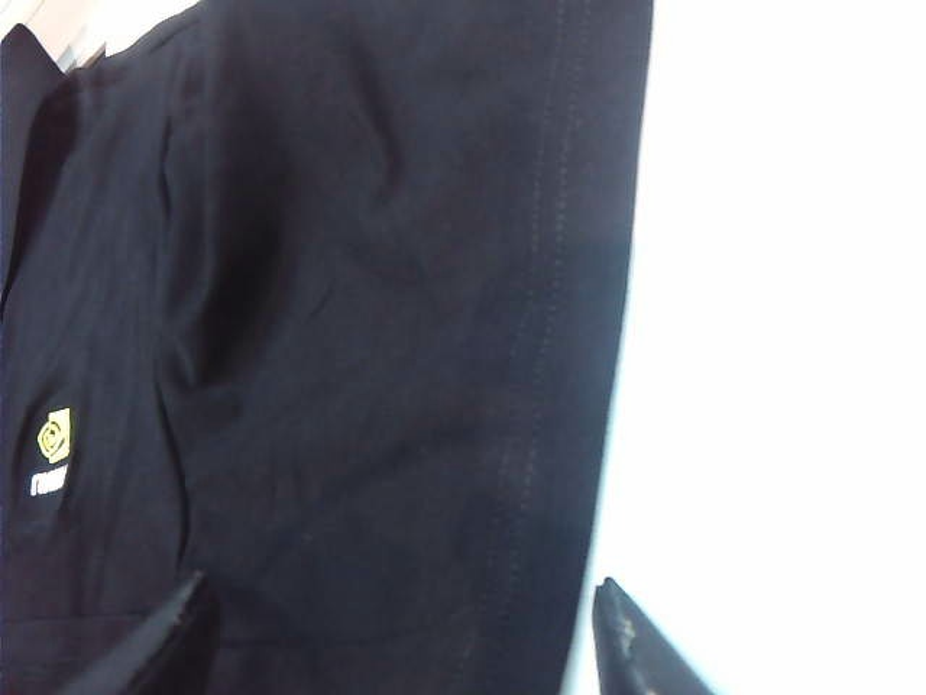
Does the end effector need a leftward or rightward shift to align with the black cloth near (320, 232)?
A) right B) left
B)
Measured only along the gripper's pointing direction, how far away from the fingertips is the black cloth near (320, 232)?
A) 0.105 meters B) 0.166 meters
A)
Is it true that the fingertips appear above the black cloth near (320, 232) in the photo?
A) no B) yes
A)
